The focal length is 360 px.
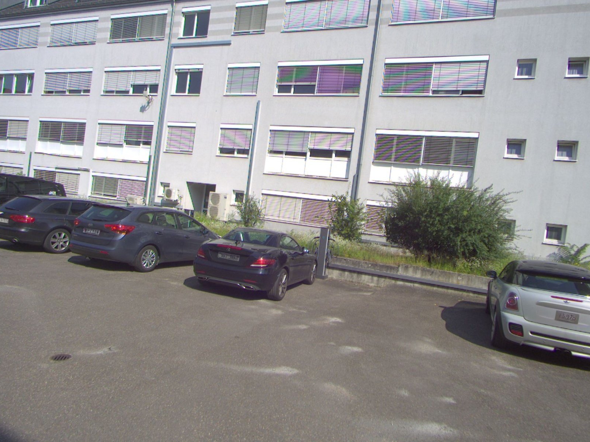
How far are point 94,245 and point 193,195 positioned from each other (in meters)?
12.8

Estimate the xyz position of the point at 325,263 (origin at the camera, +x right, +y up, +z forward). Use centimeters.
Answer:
(89, -120, 1062)

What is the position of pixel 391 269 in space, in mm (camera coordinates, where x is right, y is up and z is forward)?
(2792, -1355, 10399)

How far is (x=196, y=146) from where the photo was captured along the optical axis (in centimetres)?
1962

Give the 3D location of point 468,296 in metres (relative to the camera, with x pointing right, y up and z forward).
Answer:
(4.65, -1.95, 9.59)

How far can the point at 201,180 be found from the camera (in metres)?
19.4

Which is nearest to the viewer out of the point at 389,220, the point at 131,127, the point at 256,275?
the point at 256,275

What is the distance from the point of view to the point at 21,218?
8.78 m

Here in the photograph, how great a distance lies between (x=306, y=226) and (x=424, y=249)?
24.1ft

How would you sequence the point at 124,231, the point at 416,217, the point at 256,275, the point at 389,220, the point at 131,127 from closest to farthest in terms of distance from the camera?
the point at 256,275
the point at 124,231
the point at 416,217
the point at 389,220
the point at 131,127

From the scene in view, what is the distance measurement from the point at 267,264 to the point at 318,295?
203 centimetres

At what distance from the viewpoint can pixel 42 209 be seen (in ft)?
30.1

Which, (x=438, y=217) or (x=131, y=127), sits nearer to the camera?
(x=438, y=217)

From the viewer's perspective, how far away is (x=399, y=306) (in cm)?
795

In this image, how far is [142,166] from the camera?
2087 cm

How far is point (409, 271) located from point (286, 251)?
14.2 ft

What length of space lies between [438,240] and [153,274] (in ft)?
25.1

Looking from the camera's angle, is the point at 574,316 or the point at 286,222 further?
the point at 286,222

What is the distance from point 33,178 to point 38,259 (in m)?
19.7

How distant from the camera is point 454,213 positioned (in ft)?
33.7

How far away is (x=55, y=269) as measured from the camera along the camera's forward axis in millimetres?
7523

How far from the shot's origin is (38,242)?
8.99m

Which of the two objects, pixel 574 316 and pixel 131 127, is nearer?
pixel 574 316
